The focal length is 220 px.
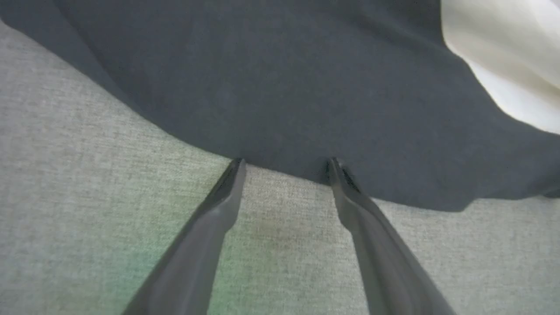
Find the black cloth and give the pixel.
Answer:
(280,87)

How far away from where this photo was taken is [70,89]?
9.5 centimetres

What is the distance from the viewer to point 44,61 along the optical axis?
0.099 metres
